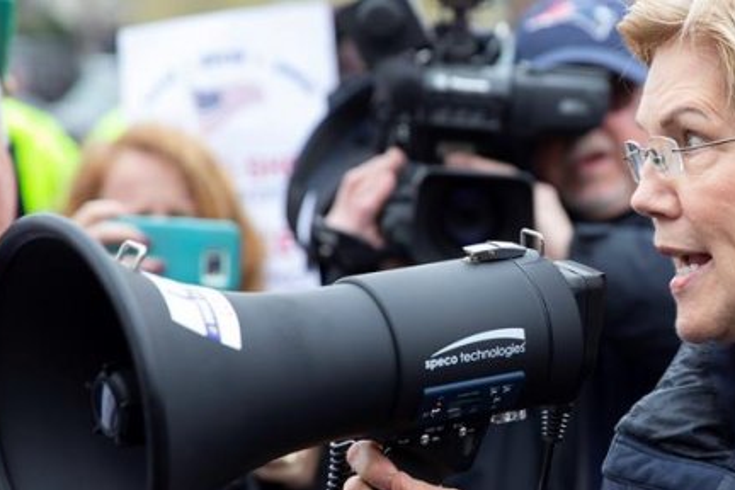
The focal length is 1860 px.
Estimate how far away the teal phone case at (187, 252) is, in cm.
374.4
